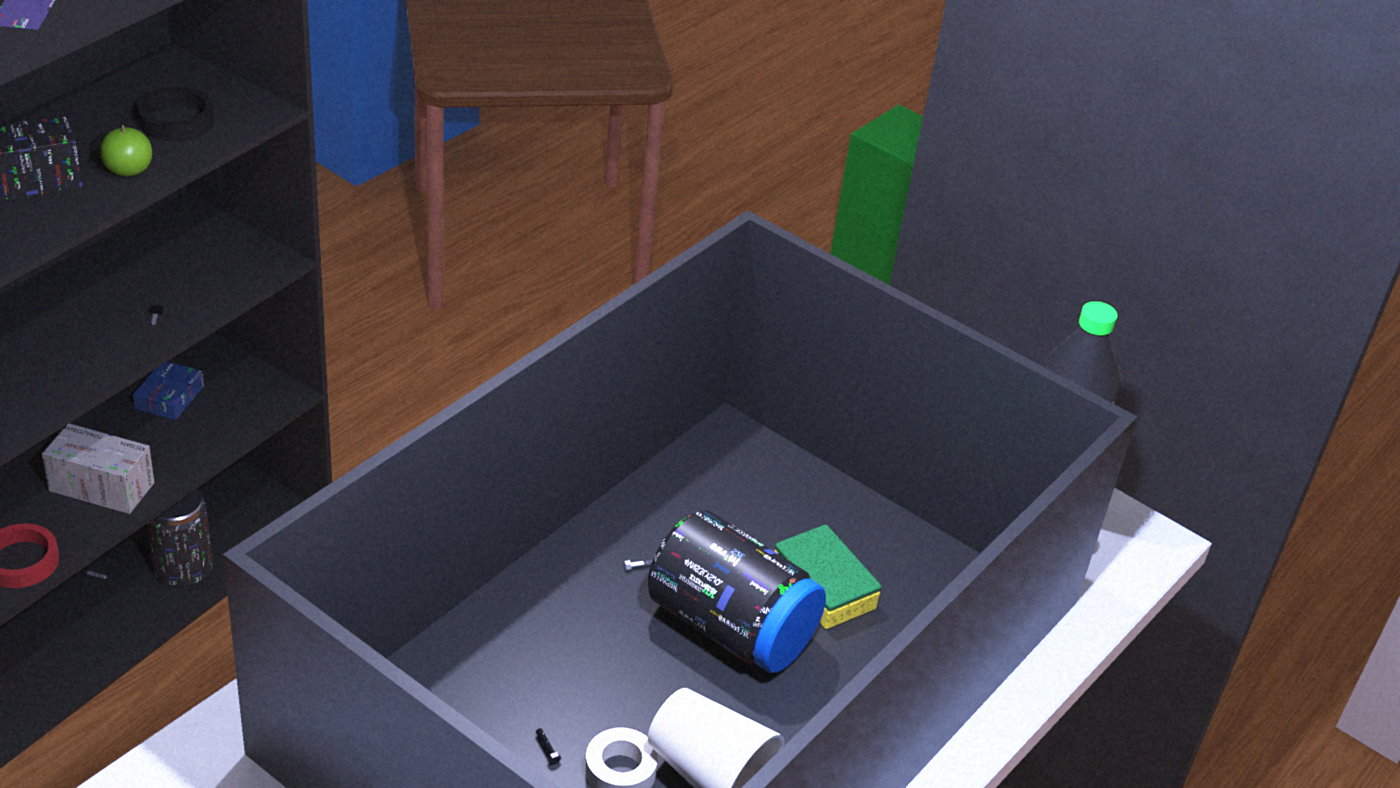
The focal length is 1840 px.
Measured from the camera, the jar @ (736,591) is 5 feet away.
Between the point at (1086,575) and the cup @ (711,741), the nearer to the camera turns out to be the cup @ (711,741).
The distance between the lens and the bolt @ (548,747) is 5 feet.
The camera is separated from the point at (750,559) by 5 feet.
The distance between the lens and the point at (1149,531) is 6 feet.
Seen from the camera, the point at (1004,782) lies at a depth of 8 feet.
